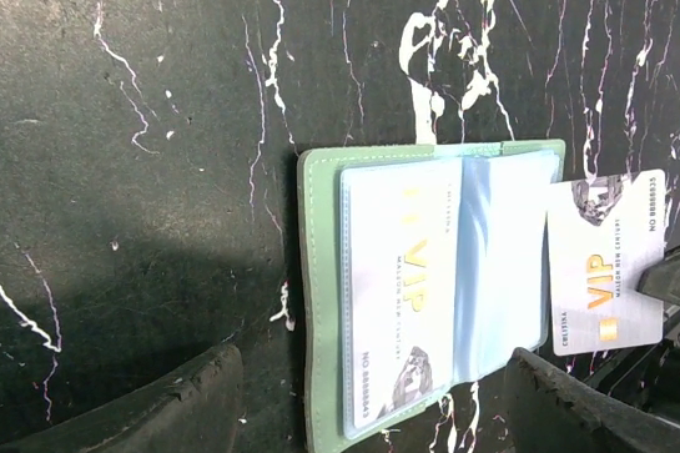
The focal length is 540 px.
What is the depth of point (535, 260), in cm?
25.0
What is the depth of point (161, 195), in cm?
13.0
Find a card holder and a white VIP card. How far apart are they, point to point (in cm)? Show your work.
Card holder: at (497, 300), depth ~ 23.4 cm
White VIP card: at (608, 209), depth ~ 24.4 cm
Gap across the image ~ 6.7 cm
Depth gap = 24.4 - 23.4 = 1.0 cm
Straight-line distance = sqrt(gap across the image**2 + depth gap**2) = sqrt(6.7**2 + 1.0**2) = 6.8 cm
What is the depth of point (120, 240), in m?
0.126
